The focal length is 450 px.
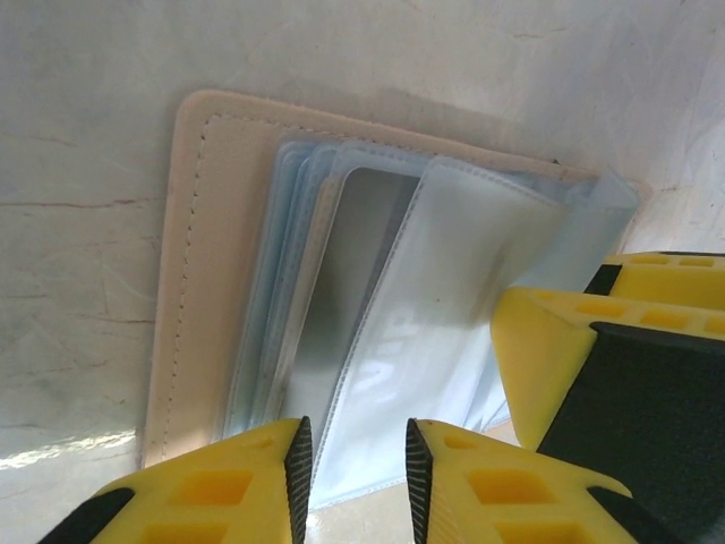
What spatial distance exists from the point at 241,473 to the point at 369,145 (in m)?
0.061

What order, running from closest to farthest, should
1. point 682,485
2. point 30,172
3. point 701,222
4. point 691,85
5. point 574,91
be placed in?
point 30,172 → point 682,485 → point 574,91 → point 691,85 → point 701,222

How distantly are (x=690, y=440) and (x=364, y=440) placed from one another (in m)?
0.075

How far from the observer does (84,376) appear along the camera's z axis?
0.259ft

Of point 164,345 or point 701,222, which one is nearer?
point 164,345

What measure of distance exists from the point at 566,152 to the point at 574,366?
6.3cm

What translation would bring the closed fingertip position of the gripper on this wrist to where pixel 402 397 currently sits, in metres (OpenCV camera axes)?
(0.012, -0.001, 0.029)

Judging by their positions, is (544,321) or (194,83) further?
(544,321)

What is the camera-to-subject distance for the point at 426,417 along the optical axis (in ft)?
0.445

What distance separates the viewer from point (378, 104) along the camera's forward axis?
0.084 meters

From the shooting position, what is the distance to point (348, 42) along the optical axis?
75 mm

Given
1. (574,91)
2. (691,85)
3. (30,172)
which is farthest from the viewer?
(691,85)

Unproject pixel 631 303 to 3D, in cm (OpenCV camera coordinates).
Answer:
(6.2, 0.7, 9.9)

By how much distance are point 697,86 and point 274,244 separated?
0.149m

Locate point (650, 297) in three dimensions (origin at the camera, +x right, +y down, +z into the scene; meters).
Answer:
(0.087, 0.007, 0.130)

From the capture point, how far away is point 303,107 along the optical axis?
0.251 feet

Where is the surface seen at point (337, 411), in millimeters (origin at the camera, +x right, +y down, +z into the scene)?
(-5, 34, 109)

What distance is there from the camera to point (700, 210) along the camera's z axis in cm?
19.5

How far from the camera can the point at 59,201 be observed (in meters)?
0.064

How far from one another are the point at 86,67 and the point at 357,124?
1.72 inches

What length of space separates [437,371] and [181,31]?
99 millimetres

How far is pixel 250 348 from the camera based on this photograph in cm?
9.3

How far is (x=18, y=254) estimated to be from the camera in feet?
0.211

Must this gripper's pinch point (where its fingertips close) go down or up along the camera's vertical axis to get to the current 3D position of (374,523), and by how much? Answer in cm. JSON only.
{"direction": "down", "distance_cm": 6.3}

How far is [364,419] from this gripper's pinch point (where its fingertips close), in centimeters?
2.5

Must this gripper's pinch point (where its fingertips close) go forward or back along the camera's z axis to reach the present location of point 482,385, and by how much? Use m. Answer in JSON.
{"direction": "forward", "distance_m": 0.048}

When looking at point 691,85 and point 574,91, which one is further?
point 691,85
